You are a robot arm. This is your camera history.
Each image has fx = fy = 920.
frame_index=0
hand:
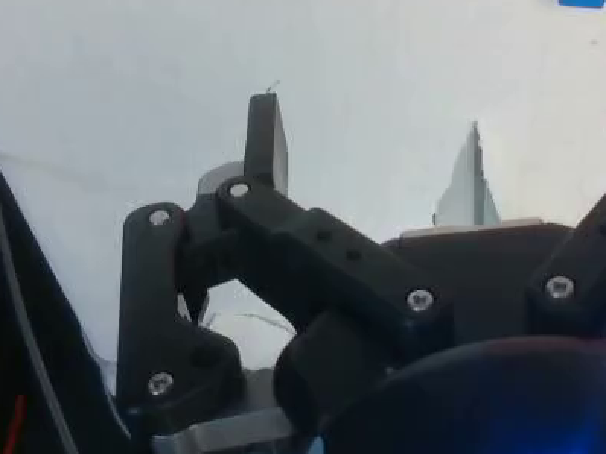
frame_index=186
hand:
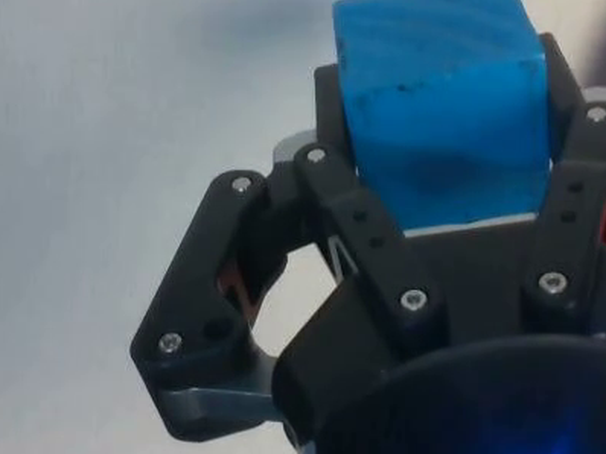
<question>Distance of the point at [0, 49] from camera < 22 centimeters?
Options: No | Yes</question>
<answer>No</answer>
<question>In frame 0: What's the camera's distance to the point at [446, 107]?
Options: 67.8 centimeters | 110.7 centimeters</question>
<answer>67.8 centimeters</answer>
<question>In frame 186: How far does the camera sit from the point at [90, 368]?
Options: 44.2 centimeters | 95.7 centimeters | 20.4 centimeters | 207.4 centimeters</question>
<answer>44.2 centimeters</answer>
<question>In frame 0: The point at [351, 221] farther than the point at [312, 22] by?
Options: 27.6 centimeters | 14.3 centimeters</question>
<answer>14.3 centimeters</answer>
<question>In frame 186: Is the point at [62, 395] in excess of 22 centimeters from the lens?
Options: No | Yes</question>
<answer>Yes</answer>
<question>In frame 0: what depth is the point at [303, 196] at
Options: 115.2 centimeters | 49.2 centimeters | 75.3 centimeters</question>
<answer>75.3 centimeters</answer>
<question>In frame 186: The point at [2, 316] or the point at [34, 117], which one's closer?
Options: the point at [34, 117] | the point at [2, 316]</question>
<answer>the point at [34, 117]</answer>
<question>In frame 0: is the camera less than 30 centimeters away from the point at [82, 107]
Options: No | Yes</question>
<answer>No</answer>
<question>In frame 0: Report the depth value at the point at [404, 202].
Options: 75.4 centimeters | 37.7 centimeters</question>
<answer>75.4 centimeters</answer>
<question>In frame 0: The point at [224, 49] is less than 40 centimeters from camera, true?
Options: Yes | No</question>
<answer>No</answer>
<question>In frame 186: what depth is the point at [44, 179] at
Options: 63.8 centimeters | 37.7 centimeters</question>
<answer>37.7 centimeters</answer>
